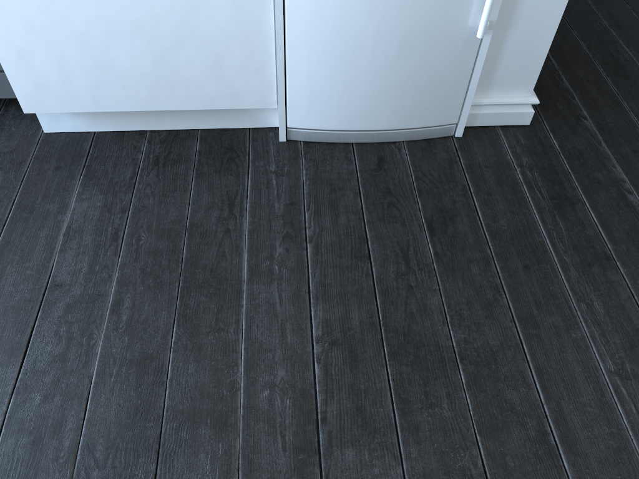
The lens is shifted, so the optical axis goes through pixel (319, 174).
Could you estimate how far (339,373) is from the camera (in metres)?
1.31

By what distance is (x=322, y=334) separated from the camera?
137cm

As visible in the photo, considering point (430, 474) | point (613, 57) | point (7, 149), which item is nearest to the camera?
point (430, 474)

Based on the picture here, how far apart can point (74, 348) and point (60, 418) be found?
0.16 m

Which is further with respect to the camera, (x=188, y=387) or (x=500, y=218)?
(x=500, y=218)

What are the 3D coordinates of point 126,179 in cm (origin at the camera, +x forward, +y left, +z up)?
(171, 60, -2)

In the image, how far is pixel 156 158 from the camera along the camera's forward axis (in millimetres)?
1775

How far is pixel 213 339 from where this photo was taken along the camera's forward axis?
4.44 feet

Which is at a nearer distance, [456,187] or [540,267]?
[540,267]

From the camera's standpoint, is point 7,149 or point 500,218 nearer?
point 500,218

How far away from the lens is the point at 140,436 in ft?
3.92

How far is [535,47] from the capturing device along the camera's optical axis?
1.73 metres

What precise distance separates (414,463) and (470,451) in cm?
13

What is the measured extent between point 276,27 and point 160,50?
337mm

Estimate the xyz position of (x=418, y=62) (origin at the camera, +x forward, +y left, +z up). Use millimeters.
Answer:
(1624, -292, 329)

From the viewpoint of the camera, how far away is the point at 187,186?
1.69 meters

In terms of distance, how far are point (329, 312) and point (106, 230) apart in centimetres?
68

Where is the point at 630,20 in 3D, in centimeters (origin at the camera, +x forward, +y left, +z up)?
(245, -139, 69)

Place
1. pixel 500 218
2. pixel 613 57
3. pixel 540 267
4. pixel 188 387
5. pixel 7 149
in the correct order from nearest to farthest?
pixel 188 387 → pixel 540 267 → pixel 500 218 → pixel 7 149 → pixel 613 57

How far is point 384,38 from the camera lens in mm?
1550

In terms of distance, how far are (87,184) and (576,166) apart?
156 cm

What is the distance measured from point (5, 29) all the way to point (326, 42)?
2.86 feet

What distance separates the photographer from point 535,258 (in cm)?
155
